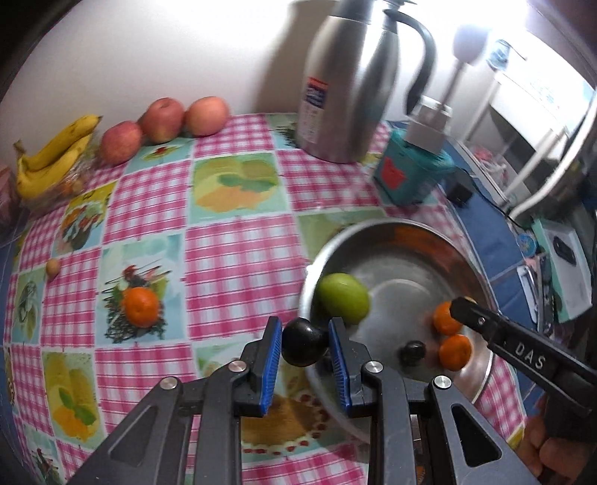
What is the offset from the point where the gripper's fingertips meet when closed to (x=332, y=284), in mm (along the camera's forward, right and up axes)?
(57, 25, 17)

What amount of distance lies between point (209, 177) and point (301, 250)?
158 mm

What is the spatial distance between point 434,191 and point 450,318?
0.23m

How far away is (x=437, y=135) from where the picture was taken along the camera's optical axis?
192 mm

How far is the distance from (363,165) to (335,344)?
306 mm

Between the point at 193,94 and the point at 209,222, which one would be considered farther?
the point at 193,94

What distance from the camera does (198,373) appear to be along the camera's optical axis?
6.75 inches

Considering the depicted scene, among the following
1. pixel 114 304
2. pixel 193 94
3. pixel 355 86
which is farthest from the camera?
pixel 193 94

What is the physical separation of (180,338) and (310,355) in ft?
0.44

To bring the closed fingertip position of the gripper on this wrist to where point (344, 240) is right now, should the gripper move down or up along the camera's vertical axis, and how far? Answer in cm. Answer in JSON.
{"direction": "up", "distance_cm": 5.6}

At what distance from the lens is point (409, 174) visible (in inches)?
9.64

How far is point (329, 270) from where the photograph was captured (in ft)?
0.68

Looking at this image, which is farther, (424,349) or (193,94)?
(193,94)

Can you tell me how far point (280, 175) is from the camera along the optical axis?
0.927 feet

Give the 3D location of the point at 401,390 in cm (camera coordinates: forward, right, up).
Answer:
(6.1, 3.2, -4.1)

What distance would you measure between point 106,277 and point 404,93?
627 millimetres

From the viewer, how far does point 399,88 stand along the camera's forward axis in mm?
359

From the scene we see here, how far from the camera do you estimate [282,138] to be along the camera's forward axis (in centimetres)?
32.8

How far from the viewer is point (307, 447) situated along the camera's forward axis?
0.15m

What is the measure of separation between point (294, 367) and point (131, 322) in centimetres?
15.5

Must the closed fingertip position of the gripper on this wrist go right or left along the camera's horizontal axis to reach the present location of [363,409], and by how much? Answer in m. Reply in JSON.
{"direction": "right", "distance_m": 0.020}

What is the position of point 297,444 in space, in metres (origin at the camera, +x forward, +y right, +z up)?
(0.155, -0.004, -0.159)

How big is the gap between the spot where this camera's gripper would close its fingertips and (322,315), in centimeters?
7.4

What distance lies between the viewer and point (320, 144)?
295mm

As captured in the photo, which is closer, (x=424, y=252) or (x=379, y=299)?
(x=379, y=299)

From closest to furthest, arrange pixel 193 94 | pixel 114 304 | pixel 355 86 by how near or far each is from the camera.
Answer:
pixel 114 304 < pixel 355 86 < pixel 193 94

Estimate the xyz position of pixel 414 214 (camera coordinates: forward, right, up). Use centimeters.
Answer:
(29.4, 16.1, 6.9)
